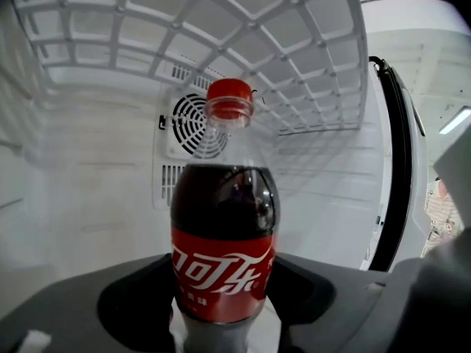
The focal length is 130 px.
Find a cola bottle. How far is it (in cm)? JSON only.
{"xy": [224, 209], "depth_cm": 4.6}
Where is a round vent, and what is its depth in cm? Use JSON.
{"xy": [190, 120], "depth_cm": 13.4}
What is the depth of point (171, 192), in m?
0.142
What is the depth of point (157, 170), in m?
0.129
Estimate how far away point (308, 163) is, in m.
0.207
